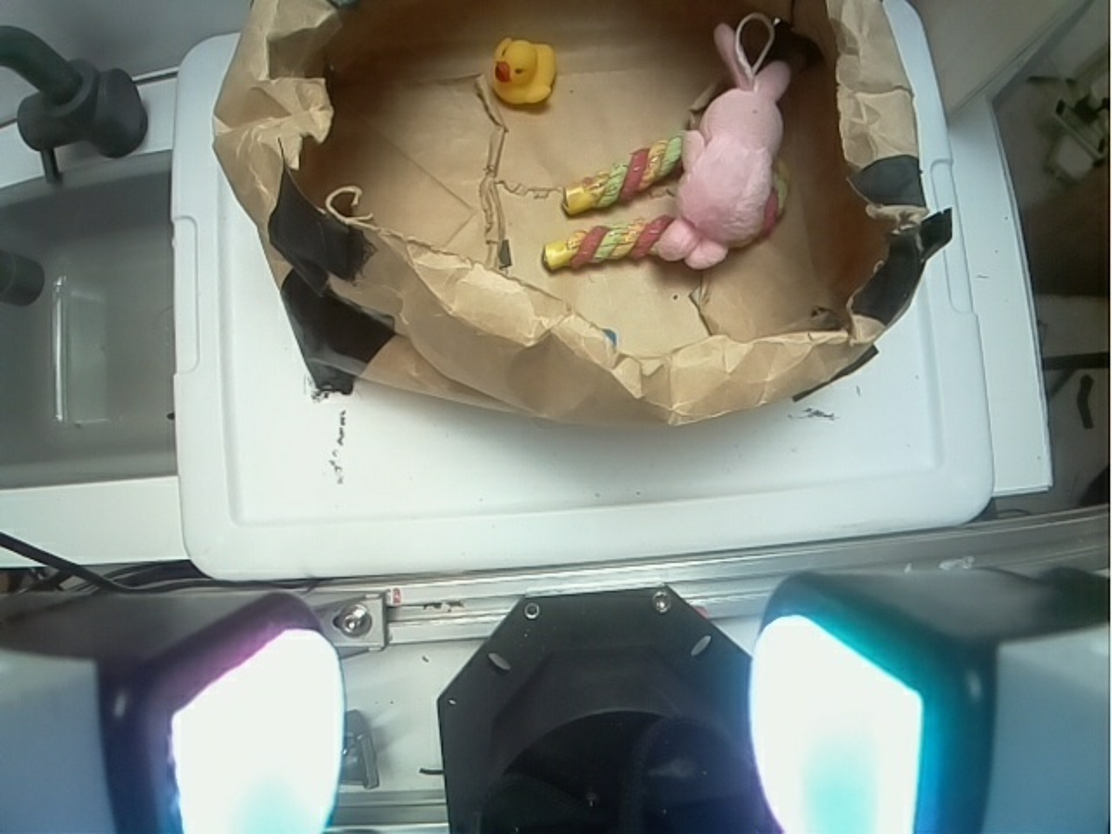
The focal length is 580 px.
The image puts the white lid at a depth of 11 inches.
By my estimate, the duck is 11 inches from the camera.
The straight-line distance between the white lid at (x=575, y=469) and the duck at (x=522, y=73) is 8 inches.
